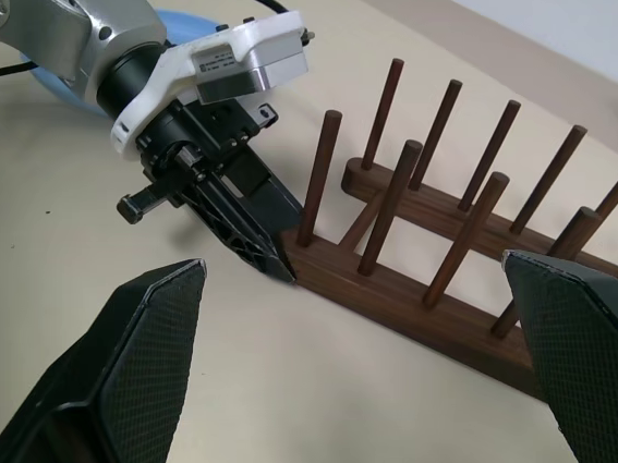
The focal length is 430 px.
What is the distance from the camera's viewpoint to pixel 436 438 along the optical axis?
0.194 metres

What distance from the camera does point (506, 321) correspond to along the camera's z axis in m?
0.214

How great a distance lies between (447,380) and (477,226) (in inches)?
3.30

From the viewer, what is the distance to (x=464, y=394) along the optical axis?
213 mm

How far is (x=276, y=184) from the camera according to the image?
25.4 cm

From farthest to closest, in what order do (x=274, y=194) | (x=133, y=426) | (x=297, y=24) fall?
1. (x=274, y=194)
2. (x=297, y=24)
3. (x=133, y=426)

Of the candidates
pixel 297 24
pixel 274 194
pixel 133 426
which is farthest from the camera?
pixel 274 194

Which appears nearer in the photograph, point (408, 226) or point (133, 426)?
point (133, 426)

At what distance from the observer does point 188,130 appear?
8.58 inches

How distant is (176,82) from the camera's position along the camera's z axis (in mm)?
197

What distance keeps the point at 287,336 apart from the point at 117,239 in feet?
0.382

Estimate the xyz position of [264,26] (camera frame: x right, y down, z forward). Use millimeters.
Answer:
(-18, -82, 173)

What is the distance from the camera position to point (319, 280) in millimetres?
240

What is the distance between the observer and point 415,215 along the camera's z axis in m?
0.301

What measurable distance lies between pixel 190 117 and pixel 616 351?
20.2cm

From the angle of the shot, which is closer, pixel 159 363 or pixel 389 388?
pixel 159 363

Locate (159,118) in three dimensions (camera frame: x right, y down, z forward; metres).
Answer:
(-0.074, -0.057, 0.216)

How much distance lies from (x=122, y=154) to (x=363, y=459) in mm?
191

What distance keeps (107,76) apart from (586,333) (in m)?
0.242

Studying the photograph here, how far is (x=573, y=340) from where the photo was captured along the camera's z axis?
0.246ft

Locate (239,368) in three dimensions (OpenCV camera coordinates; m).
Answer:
(-0.033, 0.066, 0.206)

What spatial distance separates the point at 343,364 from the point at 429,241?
118mm

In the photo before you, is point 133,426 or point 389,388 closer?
point 133,426
